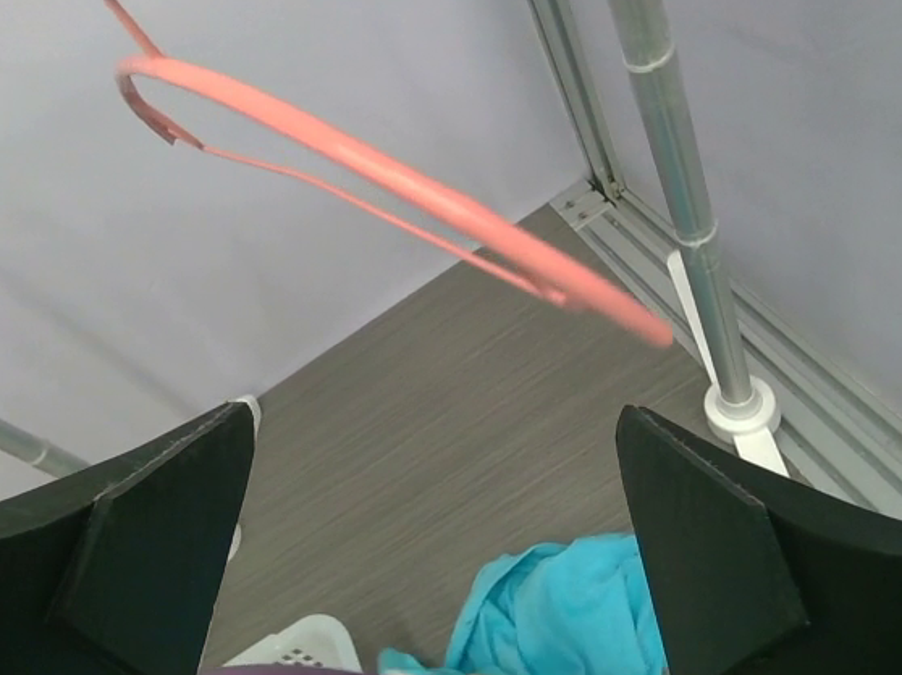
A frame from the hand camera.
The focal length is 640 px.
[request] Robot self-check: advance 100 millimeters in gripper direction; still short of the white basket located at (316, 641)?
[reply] no
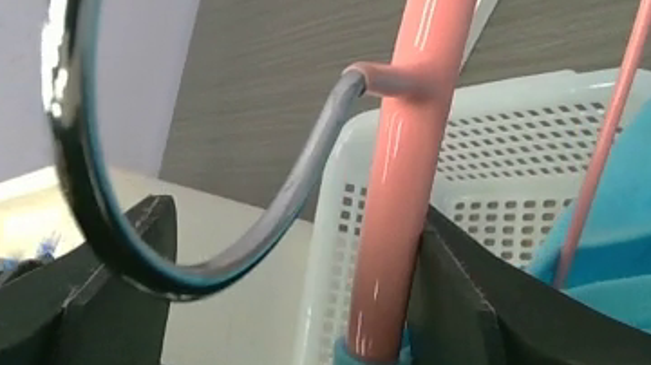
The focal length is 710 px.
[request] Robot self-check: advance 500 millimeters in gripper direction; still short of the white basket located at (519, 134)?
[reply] no
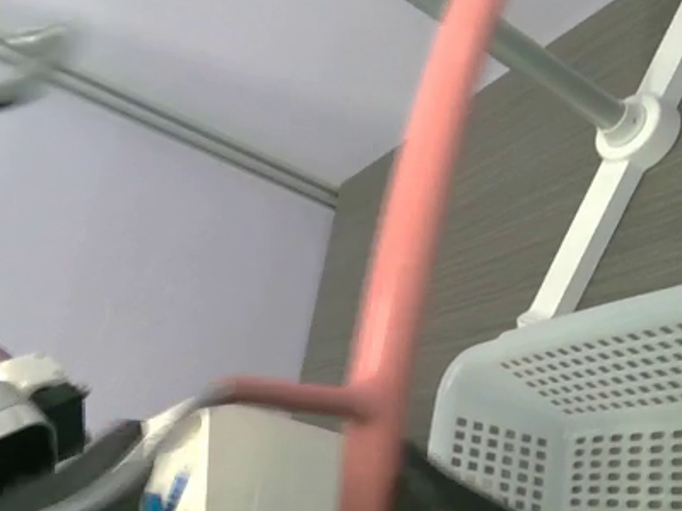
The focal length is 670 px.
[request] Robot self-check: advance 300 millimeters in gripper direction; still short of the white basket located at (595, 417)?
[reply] no
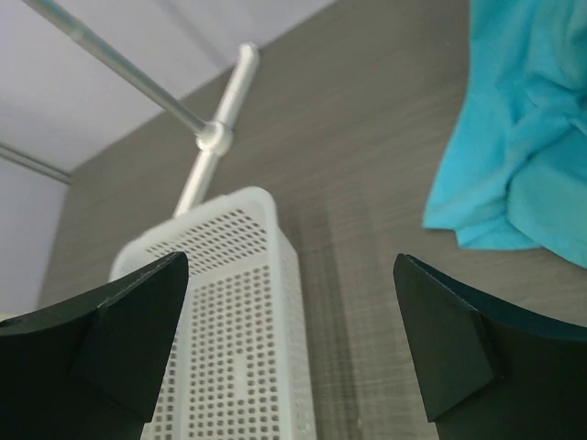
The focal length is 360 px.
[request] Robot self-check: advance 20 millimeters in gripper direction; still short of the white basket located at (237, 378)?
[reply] yes
